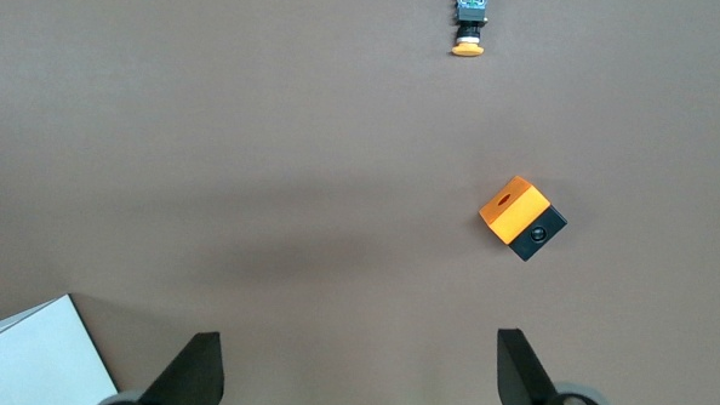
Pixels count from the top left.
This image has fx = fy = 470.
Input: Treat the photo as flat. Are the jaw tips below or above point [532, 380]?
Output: above
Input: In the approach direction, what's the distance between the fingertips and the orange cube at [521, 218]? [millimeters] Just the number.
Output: 391
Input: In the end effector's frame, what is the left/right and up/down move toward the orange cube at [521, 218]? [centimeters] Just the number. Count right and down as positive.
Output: 17.1, 4.7
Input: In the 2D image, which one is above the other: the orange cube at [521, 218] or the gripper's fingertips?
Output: the orange cube at [521, 218]
